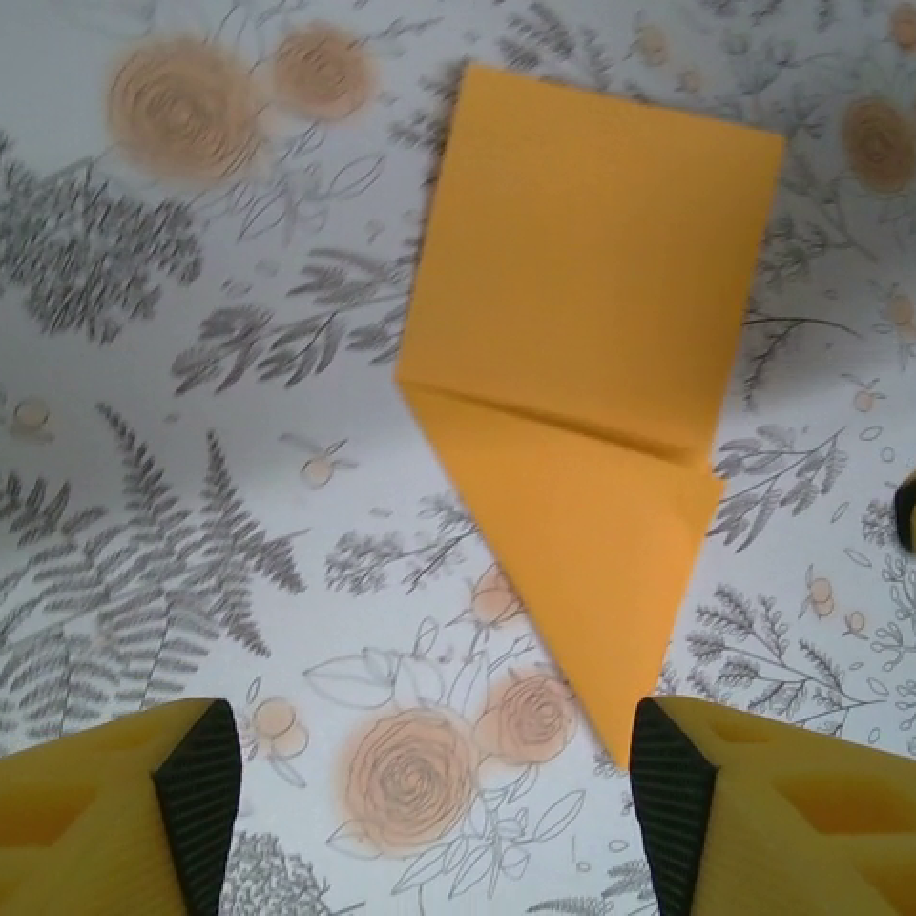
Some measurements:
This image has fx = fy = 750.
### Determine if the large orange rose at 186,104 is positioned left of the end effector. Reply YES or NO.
YES

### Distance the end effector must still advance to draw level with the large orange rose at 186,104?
approximately 0.155 meters

